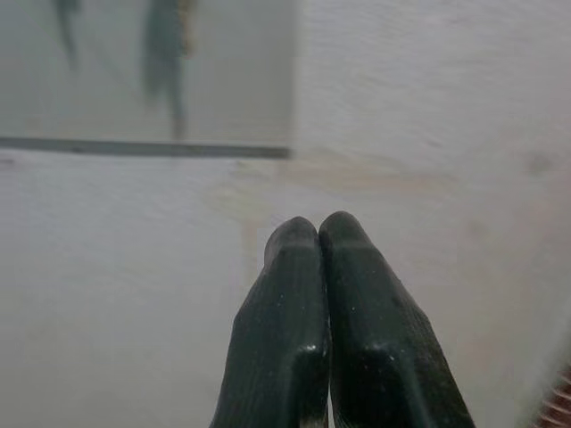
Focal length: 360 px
**Question:** How far away does the surface at 93,68 sit from the point where this was shot (m)? Round it.
**Answer:** 0.25 m

**Question:** Looking at this photo, what's the depth of the surface at 521,347 (m)? Round it.
**Answer:** 0.39 m

**Question:** please estimate depth for the surface at 362,305
I need it in m. Round it.
**Answer:** 0.06 m

**Question:** I'm trying to figure out how much farther back the surface at 88,367 is than the surface at 512,178. Any idea (m)? Round it.
**Answer:** 0.14 m

**Question:** Quick one: depth of the surface at 250,70 (m)? Round it.
**Answer:** 0.24 m

**Question:** I'd like the distance from the camera to the surface at 148,38. I need it in m. Round it.
**Answer:** 0.23 m

